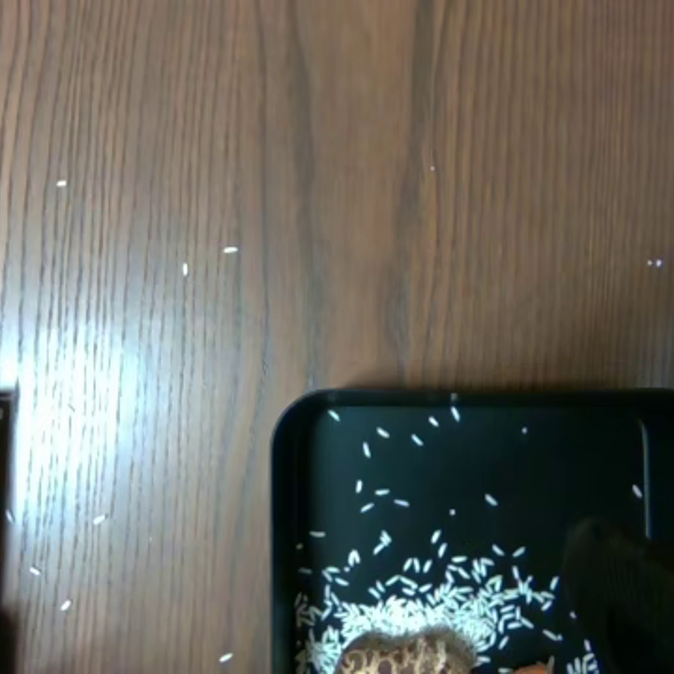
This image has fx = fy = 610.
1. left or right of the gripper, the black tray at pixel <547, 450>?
Right.
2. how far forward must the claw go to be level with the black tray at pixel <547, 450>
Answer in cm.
16.4 cm.
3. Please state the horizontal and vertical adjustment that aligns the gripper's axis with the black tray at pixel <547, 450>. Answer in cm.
12.7 cm to the right, 10.1 cm down.
